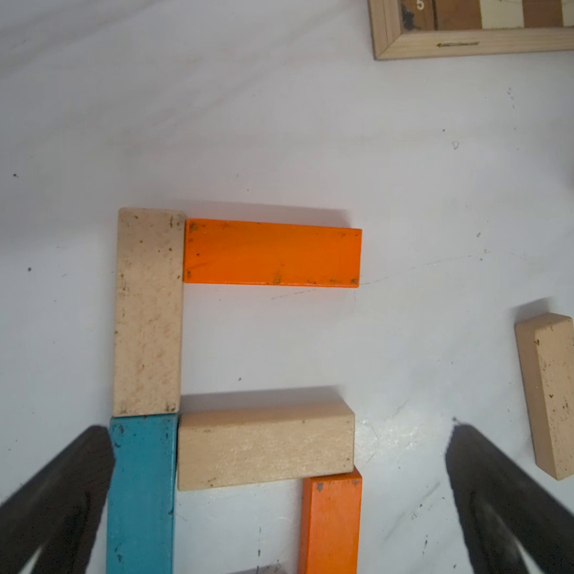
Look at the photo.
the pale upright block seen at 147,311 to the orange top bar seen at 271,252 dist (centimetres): 6.3
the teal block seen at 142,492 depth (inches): 6.6
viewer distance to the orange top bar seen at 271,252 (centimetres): 17.9
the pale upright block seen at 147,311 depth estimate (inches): 6.6
